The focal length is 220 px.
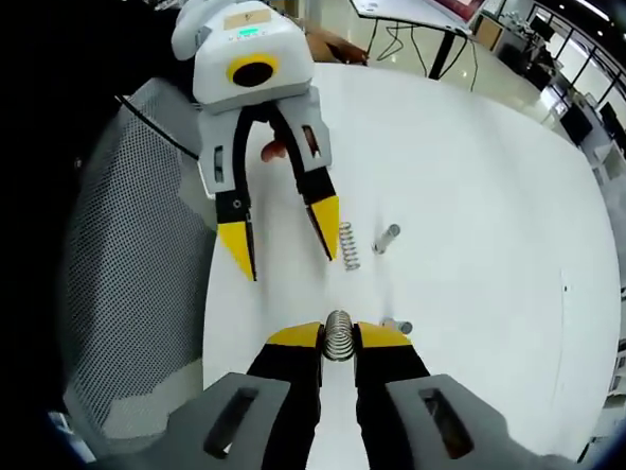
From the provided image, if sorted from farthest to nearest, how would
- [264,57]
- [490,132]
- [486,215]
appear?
[490,132]
[486,215]
[264,57]

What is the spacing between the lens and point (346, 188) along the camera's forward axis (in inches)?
10.76

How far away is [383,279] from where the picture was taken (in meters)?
0.232

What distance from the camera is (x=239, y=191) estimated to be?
148 millimetres

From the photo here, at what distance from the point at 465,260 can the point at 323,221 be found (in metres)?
0.202

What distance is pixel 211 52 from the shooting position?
0.070 meters

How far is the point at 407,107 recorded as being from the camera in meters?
0.332

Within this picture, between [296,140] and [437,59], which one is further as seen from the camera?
[437,59]

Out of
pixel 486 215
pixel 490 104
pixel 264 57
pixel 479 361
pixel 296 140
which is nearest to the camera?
pixel 264 57

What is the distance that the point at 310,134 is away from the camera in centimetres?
14.8

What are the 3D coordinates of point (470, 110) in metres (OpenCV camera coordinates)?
(0.334, -0.266, 0.338)

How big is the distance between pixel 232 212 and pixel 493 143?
46.2 centimetres

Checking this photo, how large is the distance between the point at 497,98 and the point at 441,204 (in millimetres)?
2616

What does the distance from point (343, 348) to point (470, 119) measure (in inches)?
18.77

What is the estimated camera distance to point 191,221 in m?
0.259

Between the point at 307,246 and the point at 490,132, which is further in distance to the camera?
the point at 490,132

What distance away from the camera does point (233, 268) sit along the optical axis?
0.242 m

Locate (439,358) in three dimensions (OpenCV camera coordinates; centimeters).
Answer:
(13.8, 14.1, 19.6)

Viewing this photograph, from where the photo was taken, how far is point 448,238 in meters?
0.246

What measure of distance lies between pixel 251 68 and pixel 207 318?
0.240 m

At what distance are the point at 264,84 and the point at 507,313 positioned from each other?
36.2 cm

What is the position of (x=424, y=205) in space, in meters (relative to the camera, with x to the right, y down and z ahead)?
(0.143, -0.038, 0.263)

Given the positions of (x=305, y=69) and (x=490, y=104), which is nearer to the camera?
(x=305, y=69)
